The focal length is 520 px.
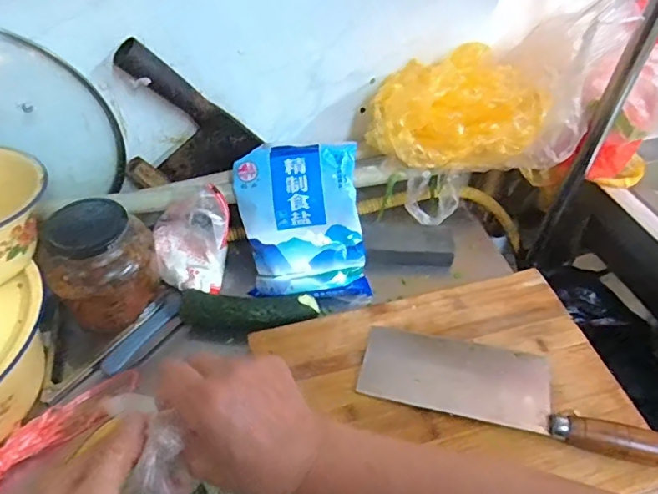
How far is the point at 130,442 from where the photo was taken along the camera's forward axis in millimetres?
311

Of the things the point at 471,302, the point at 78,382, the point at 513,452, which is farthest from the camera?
the point at 471,302

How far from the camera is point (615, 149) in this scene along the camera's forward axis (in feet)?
2.147

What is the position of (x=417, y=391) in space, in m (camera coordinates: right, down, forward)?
(0.088, 0.144, 0.517)

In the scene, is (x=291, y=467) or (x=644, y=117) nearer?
(x=291, y=467)

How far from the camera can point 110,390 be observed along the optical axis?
0.546 metres

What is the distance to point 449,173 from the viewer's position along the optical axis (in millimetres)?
655

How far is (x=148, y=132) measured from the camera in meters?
0.624

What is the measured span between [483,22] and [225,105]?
339mm

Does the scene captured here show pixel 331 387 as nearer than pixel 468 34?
Yes

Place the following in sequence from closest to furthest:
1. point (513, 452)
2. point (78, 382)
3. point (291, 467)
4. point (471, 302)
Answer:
point (291, 467), point (513, 452), point (78, 382), point (471, 302)

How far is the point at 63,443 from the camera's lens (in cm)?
52.0

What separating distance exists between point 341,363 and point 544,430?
0.203m

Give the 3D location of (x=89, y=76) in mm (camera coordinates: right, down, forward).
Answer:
(-256, -183, 557)

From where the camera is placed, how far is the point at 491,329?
573 mm

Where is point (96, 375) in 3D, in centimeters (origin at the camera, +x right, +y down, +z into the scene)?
(-24.9, 13.7, 55.7)

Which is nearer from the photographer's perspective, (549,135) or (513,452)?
(513,452)

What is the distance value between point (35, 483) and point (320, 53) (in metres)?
0.544

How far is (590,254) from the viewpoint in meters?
0.854

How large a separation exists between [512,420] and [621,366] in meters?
0.323

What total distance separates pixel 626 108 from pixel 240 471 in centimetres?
58.3

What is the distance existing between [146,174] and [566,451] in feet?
1.772

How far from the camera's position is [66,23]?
20.33 inches
